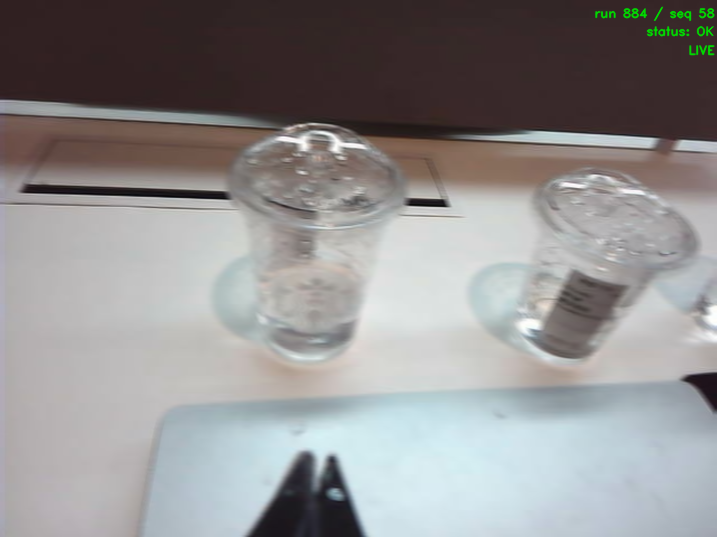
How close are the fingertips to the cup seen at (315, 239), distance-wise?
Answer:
About 168 mm
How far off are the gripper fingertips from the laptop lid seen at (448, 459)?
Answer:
About 191 mm
